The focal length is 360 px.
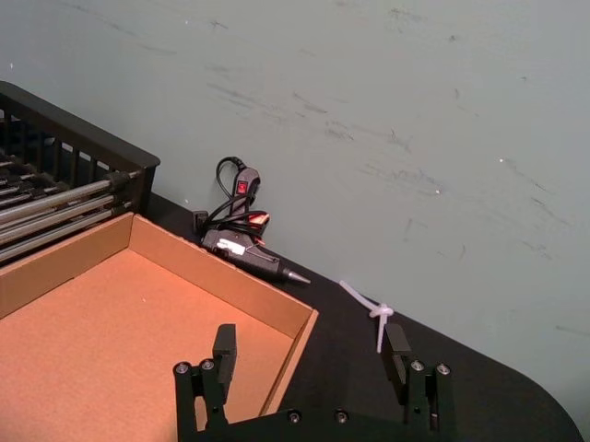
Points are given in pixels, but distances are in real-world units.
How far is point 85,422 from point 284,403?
0.133 metres

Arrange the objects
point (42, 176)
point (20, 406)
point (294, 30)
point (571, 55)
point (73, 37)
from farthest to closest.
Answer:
point (73, 37)
point (42, 176)
point (294, 30)
point (571, 55)
point (20, 406)

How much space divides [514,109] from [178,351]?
13.80 inches

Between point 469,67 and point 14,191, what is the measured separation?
447 mm

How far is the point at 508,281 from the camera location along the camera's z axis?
377 mm

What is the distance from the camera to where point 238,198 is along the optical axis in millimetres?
380

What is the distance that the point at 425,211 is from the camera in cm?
37.6

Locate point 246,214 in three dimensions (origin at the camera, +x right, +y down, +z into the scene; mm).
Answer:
(-54, -13, 391)

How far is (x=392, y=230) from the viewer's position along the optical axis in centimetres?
39.5

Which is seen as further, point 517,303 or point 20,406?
point 517,303

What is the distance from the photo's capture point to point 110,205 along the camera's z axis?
0.323 m

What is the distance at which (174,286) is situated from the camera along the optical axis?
0.339m

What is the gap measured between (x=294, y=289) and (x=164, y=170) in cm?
22.4

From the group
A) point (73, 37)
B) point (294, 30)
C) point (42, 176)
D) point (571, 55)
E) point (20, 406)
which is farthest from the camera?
point (73, 37)

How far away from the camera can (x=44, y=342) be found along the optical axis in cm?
24.8

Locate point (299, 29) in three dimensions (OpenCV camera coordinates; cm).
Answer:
(0.2, -19.1, 34.9)

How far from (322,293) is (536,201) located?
0.767ft

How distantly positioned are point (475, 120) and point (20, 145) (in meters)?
0.459

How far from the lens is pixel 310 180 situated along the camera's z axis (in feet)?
1.316

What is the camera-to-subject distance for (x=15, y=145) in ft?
1.293

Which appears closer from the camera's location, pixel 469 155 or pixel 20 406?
pixel 20 406

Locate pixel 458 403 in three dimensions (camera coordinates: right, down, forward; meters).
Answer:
(0.152, 0.167, 0.338)

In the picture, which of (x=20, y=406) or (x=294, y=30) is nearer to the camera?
(x=20, y=406)
